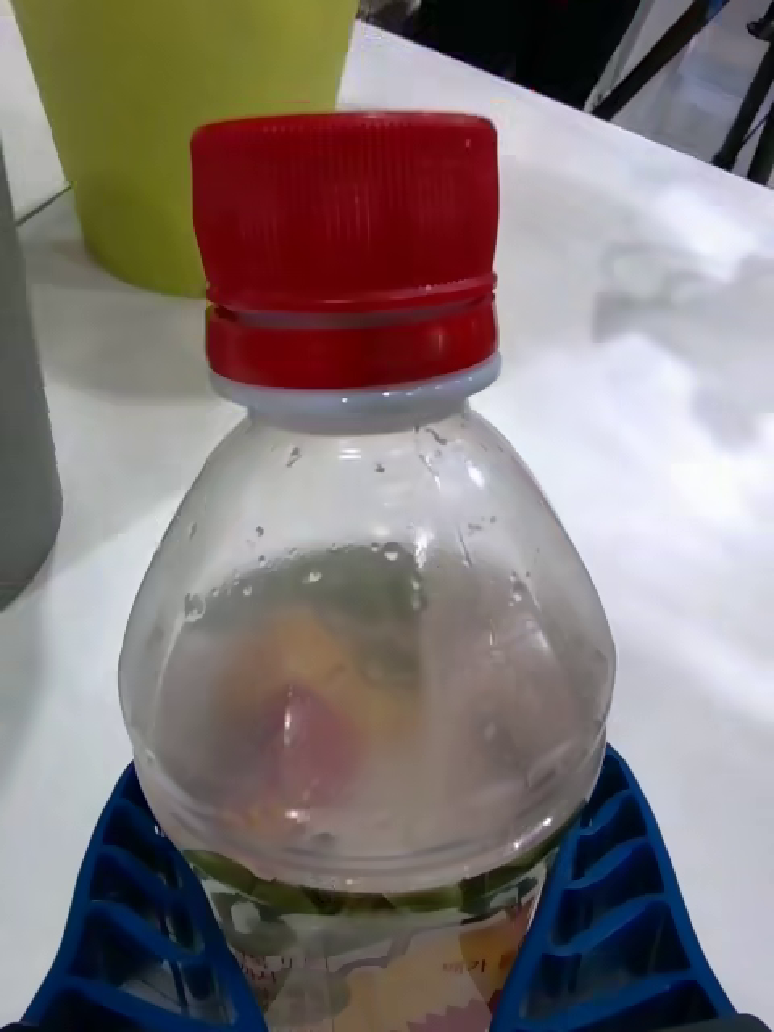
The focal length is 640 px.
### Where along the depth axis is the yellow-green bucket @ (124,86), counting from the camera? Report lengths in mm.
314

